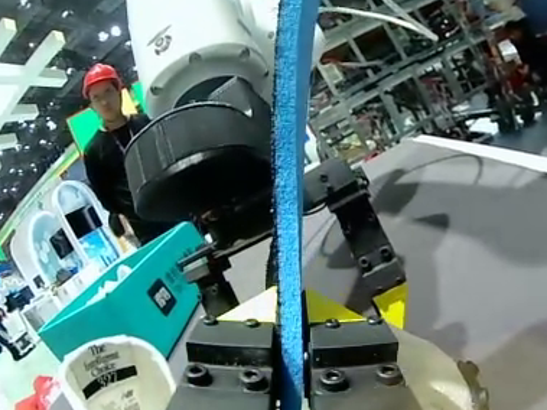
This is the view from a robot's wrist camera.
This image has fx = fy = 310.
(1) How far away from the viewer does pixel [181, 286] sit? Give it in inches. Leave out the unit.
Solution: 22.3
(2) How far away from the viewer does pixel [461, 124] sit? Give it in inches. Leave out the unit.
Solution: 88.7
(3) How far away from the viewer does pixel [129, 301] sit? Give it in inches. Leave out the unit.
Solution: 16.8
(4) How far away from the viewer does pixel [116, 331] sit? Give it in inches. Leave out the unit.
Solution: 16.1
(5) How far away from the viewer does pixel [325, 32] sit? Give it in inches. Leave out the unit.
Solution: 77.0
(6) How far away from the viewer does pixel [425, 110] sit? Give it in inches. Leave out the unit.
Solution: 85.6
